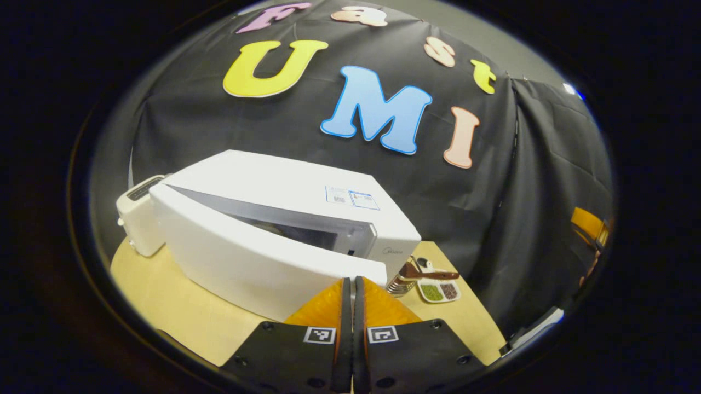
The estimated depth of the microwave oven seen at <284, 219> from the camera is 21.0 cm.
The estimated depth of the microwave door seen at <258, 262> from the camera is 12.8 cm.
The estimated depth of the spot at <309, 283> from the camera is 13.5 cm.
